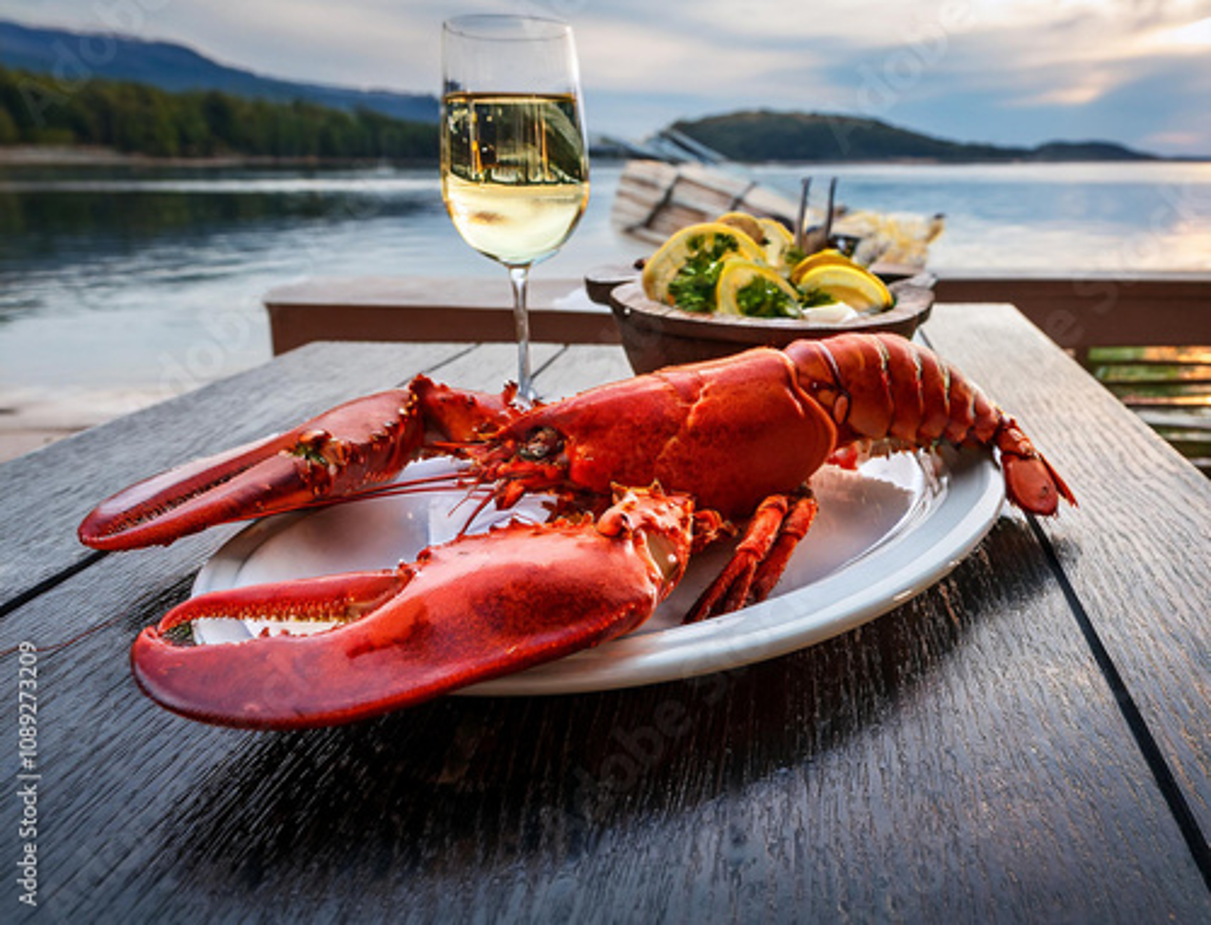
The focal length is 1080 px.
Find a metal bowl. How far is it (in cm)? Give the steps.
Location: (737, 332)
Opposite edges: (618, 330), (928, 316)
Size in pixels = √((928 − 618)² + (330 − 316)²) = 310 px
Real size ≈ 16.1 cm
Distance from the camera = focal length × real size ÷ size in pixels = 1080 × 16.1 ÷ 310 = 56.1 cm
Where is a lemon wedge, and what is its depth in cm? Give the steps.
Location: (696, 265)
Opposite edges: (647, 296), (744, 233)
Size in pixels = √((744 − 647)² + (296 − 233)²) = 116 px
Real size ≈ 6.6 cm
Distance from the camera = focal length × real size ÷ size in pixels = 1080 × 6.6 ÷ 116 = 61.4 cm
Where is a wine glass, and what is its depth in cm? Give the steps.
Location: (514, 146)
Opposite edges: (504, 15), (529, 398)
Size in pixels = √((529 − 504)² + (398 − 15)²) = 384 px
Real size ≈ 20.4 cm
Distance from the camera = focal length × real size ÷ size in pixels = 1080 × 20.4 ÷ 384 = 57.4 cm
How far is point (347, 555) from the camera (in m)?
0.422
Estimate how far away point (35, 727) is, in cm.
34.0
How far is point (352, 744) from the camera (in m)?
0.334
